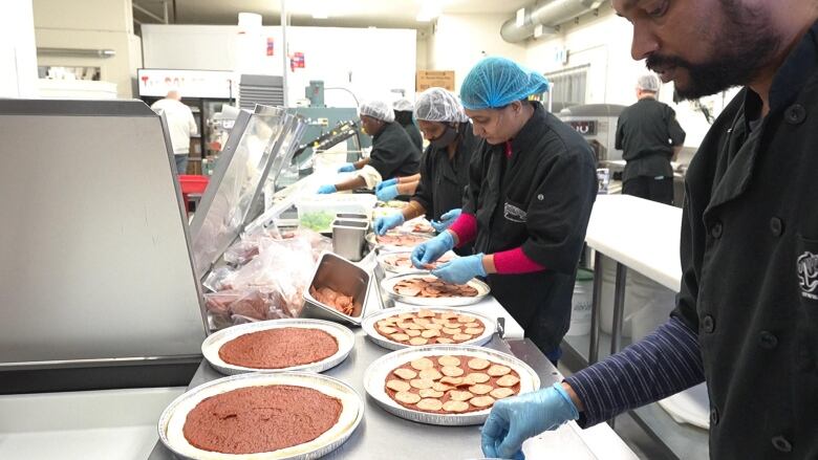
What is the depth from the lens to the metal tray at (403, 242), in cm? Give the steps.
Opposite edges: (368, 236), (431, 237)
True size parallel to the image plane ~ 29.7 cm
Apparent size = sqrt((431 - 368)**2 + (237 - 236)**2) = 63 px
Focal length ~ 570 px
Depth = focal length * true size / apparent size = 570 * 29.7 / 63 = 268.7 cm
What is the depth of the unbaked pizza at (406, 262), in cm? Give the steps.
Opposite edges: (382, 258), (456, 256)
True size parallel to the image plane ~ 31.1 cm
Apparent size = sqrt((456 - 382)**2 + (258 - 256)**2) = 74 px
Depth = focal length * true size / apparent size = 570 * 31.1 / 74 = 239.6 cm
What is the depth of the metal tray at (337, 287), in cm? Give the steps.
Opposite edges: (332, 253), (318, 318)
True size parallel to the image plane ~ 22.1 cm
Apparent size = sqrt((332 - 318)**2 + (318 - 253)**2) = 66 px
Depth = focal length * true size / apparent size = 570 * 22.1 / 66 = 190.9 cm
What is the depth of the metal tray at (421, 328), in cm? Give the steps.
Opposite edges: (364, 331), (496, 324)
True size parallel to the image plane ~ 37.0 cm
Apparent size = sqrt((496 - 364)**2 + (331 - 324)**2) = 132 px
Depth = focal length * true size / apparent size = 570 * 37.0 / 132 = 159.8 cm
